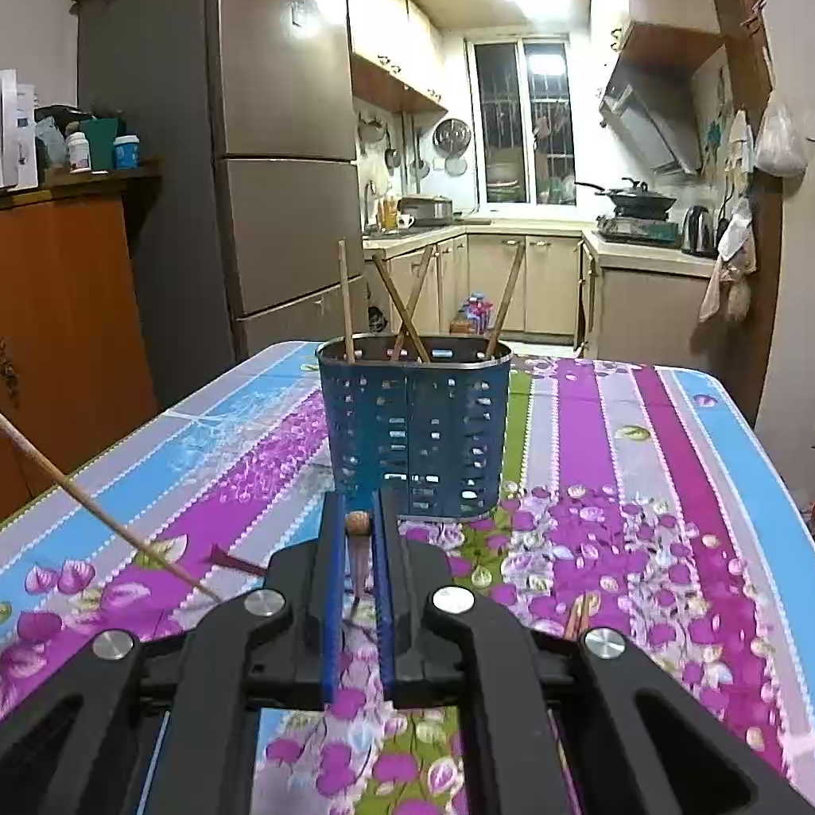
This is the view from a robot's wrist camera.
Query: Grasp planning: width of the blue slotted utensil holder?
Result: about 14.2 cm
Query: What is the depth value of the fridge?
Result: about 81.7 cm
Query: How far would I have to move to get from the blue slotted utensil holder at column 424, row 429 to the fridge at column 217, row 52 in a straight line?
Result: about 93.4 cm
